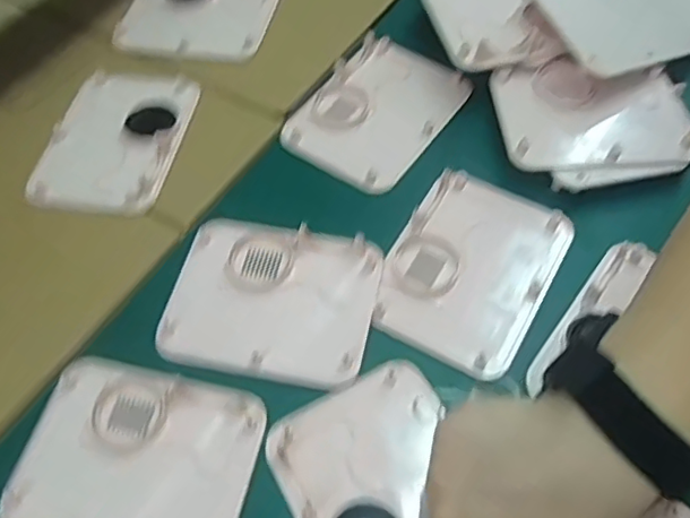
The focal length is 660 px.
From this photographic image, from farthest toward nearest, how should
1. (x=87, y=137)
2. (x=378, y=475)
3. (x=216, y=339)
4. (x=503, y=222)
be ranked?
(x=87, y=137)
(x=503, y=222)
(x=216, y=339)
(x=378, y=475)

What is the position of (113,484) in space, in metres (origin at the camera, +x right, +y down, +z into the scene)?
(-0.124, 0.121, 0.352)

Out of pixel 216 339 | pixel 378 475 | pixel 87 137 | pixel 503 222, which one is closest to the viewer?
pixel 378 475

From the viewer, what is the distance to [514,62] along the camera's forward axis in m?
0.46

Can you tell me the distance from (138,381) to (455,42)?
310 mm

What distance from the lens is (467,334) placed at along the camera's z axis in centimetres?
39.0

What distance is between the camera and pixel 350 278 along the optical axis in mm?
410

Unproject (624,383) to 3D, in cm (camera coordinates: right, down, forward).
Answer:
(10.9, 4.9, 25.6)

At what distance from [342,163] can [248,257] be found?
0.10m

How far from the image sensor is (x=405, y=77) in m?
0.50

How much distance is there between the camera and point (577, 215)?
433mm

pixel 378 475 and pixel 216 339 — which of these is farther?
pixel 216 339

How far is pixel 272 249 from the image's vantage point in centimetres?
42.2

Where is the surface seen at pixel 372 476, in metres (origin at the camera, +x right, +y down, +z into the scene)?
(0.015, 0.116, 0.350)

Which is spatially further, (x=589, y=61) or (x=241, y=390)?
(x=589, y=61)

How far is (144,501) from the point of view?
13.68 inches

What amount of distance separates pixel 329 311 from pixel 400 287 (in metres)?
0.05

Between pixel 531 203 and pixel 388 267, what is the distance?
10.8 cm

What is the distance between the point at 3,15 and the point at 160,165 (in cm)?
26.7

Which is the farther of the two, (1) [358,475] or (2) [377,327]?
(2) [377,327]

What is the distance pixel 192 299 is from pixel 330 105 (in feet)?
0.60

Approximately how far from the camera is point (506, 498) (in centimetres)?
26.9

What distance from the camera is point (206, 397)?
14.79 inches
